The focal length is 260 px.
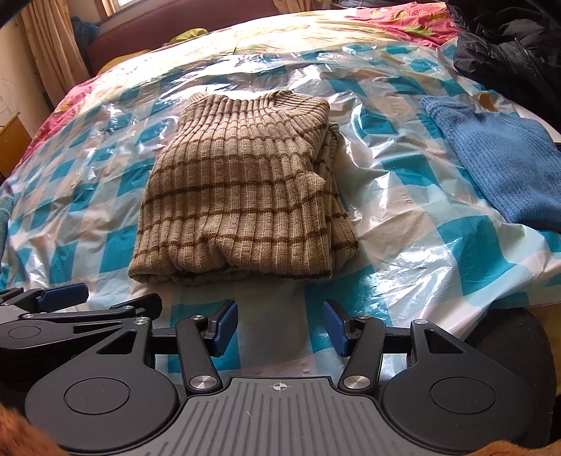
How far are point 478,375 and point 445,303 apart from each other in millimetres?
99

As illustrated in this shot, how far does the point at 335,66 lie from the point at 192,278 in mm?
421

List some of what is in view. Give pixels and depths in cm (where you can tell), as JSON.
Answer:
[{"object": "black jacket", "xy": [508, 46]}, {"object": "blue knitted garment", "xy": [497, 161], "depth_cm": 19.9}, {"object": "curtain", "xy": [52, 46]}]

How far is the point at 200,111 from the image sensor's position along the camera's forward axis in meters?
0.29

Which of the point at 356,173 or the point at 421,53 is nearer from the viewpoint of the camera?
the point at 356,173

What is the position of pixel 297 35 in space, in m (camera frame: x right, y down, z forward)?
(0.049, -0.628, 0.609)

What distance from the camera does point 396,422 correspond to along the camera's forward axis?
0.136 ft

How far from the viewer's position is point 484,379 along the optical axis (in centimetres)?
4.7

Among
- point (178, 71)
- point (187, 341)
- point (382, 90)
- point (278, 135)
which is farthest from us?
point (178, 71)

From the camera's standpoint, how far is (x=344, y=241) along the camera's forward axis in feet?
0.60

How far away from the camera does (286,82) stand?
386 millimetres

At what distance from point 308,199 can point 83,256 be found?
0.901 ft

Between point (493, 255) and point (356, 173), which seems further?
point (356, 173)

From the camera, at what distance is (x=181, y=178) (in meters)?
0.21

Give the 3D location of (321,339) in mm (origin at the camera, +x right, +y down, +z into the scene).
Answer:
(27, 65, 167)

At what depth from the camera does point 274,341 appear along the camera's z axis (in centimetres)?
17.3

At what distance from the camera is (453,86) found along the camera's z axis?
1.088 ft

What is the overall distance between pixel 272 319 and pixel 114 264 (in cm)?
18.7
